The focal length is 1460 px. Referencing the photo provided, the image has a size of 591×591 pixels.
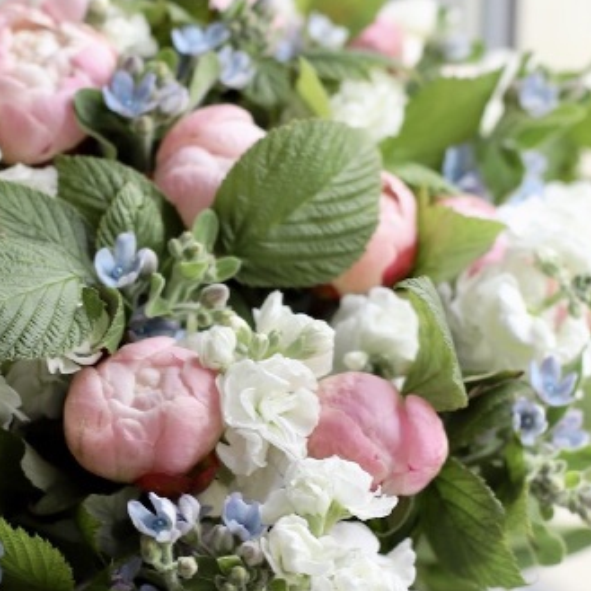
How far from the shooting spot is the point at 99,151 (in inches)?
20.4

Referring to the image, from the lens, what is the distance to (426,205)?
518 millimetres

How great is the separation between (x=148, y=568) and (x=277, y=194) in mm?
128

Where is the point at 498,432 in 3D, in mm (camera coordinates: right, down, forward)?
(68, 46, 492)

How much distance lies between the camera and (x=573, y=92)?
2.07 feet

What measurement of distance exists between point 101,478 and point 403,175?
16 cm

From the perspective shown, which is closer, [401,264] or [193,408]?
[193,408]

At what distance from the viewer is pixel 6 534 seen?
0.42 meters

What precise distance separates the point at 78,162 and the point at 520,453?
173 millimetres

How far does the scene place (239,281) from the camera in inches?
19.1

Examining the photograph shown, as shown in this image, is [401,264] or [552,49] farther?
[552,49]

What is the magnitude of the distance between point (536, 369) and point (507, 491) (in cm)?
4

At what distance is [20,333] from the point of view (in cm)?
42

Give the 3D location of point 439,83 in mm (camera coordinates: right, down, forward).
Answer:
(55, -81, 569)

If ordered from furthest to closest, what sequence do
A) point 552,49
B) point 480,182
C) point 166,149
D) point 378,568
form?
point 552,49, point 480,182, point 166,149, point 378,568

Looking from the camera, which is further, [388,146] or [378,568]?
[388,146]

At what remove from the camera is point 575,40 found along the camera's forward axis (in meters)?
0.87

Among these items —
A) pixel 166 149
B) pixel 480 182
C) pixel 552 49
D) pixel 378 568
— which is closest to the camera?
pixel 378 568

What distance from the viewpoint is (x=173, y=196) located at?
19.0 inches

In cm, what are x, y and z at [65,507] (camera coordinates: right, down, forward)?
(-7, 7, 45)

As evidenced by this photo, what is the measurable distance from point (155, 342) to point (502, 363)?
126 mm

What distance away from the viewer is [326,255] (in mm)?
480

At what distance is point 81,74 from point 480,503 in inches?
7.8
